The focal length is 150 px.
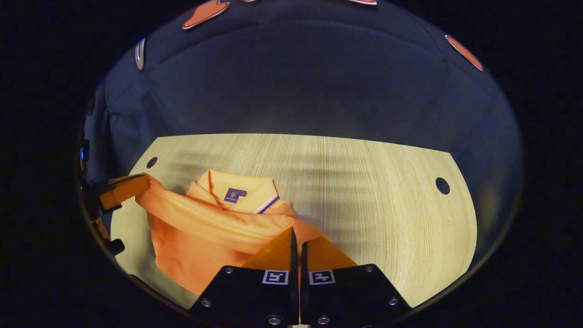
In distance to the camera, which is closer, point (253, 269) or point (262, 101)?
point (253, 269)

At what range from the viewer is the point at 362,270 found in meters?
0.06

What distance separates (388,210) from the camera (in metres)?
0.23

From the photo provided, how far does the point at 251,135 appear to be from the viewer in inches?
15.29

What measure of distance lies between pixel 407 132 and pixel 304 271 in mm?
377

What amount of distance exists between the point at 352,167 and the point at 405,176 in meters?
0.14

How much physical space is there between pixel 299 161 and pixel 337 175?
0.09 meters

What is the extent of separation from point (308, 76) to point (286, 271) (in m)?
0.29

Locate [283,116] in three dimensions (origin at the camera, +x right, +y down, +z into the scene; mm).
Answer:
(-17, -120, 317)

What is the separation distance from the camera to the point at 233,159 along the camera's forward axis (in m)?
0.34

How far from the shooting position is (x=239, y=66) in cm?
21.0

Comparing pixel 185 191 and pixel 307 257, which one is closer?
pixel 307 257

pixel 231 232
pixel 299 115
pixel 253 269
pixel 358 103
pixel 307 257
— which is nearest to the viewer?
pixel 253 269

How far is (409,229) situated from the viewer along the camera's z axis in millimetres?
194

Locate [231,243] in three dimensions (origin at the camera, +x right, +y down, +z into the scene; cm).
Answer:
(-9.2, 13.5, 18.5)

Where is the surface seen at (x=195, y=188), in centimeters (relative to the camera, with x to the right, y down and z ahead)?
(-20.3, 5.7, 26.7)

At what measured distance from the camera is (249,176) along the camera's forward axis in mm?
288

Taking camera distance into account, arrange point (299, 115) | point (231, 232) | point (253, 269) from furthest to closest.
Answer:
1. point (299, 115)
2. point (231, 232)
3. point (253, 269)

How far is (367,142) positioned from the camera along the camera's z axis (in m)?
0.34

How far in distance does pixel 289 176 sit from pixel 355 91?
22.6 cm

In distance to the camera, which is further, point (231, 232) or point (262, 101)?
point (262, 101)

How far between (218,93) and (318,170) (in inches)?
11.52

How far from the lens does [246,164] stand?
12.71 inches
